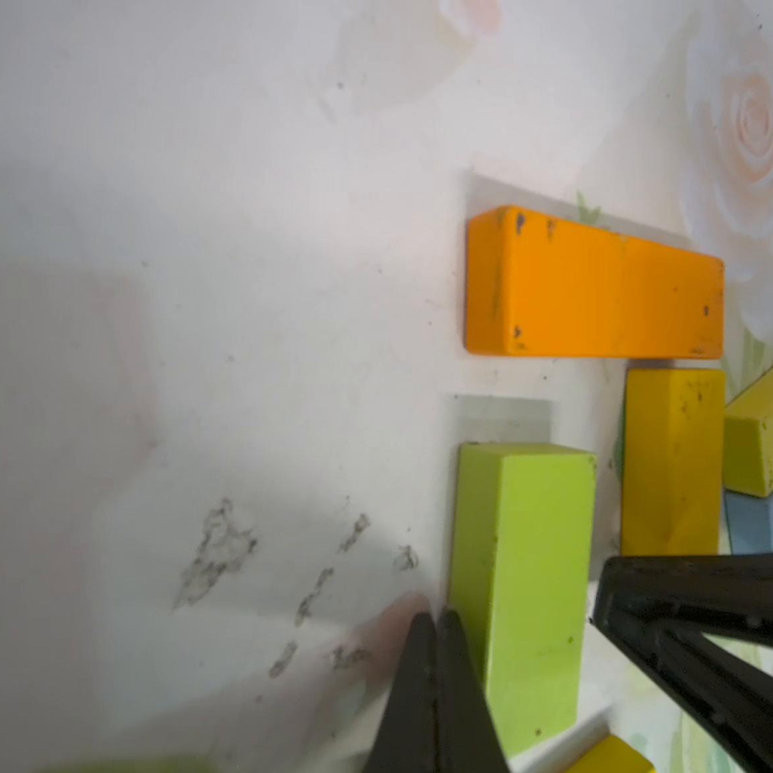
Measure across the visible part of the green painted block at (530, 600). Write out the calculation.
Physical size ≈ 3.2 cm
Endpoints: (449, 594), (585, 604)
Size in pixels = √((585 - 449)² + (604 - 594)²) = 136 px
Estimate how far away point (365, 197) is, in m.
0.085
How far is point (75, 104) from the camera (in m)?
0.061
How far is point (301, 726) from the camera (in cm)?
8.3
